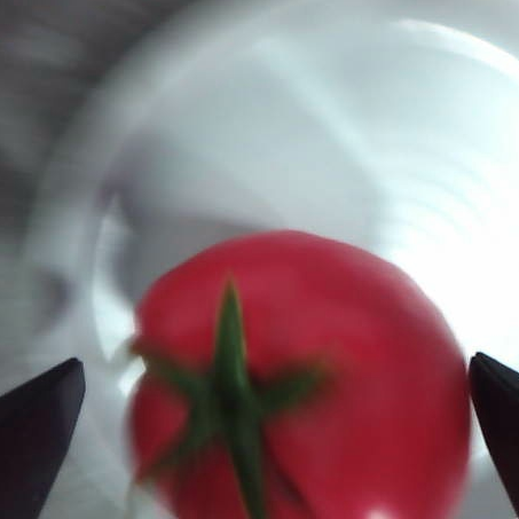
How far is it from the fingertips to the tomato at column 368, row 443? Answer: 30 mm
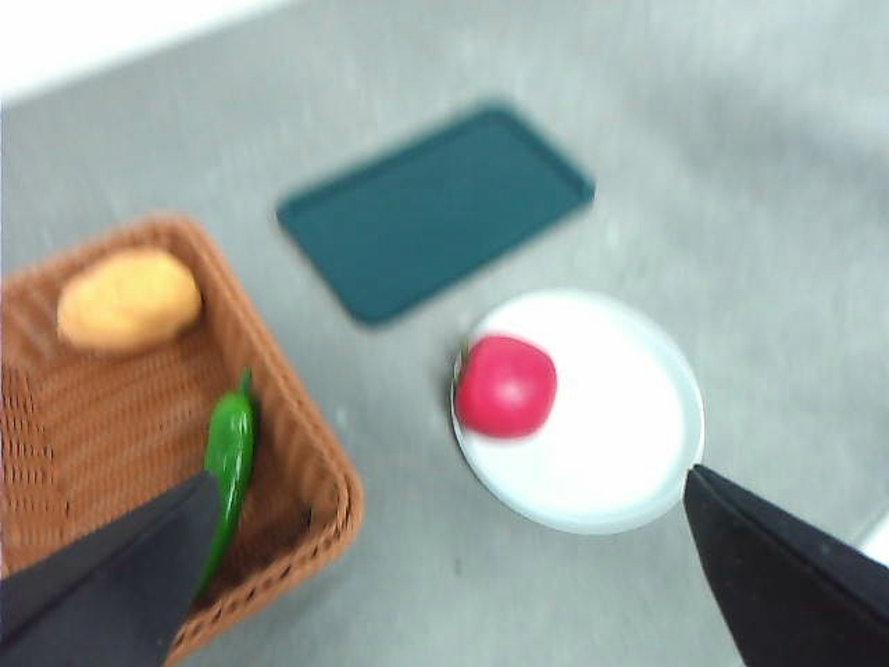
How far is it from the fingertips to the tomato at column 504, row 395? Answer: 299 mm
